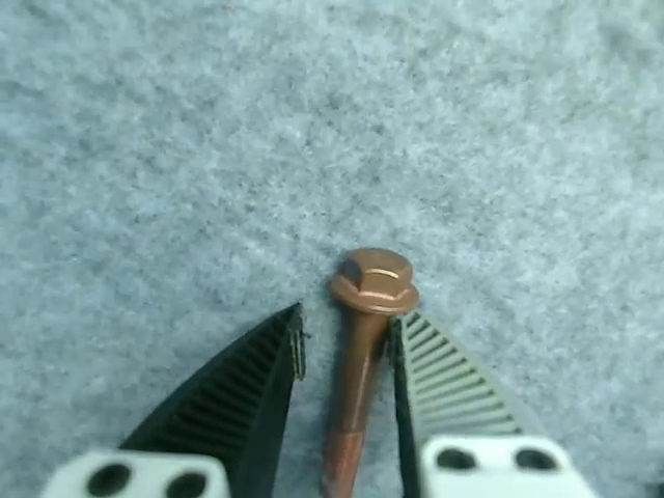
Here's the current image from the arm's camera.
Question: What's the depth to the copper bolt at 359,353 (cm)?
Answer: 11.9 centimeters

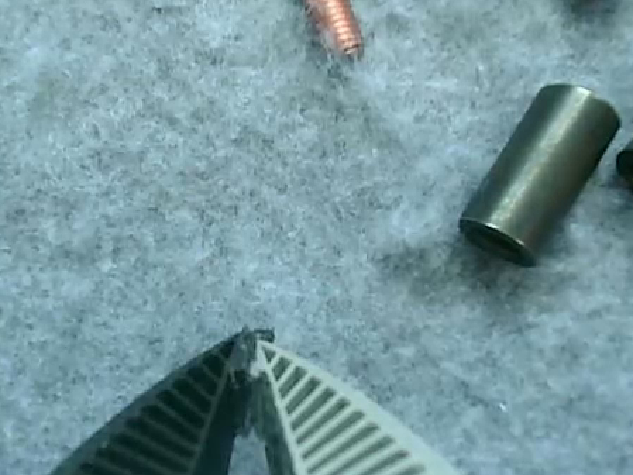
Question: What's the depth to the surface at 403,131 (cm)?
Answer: 14.4 centimeters

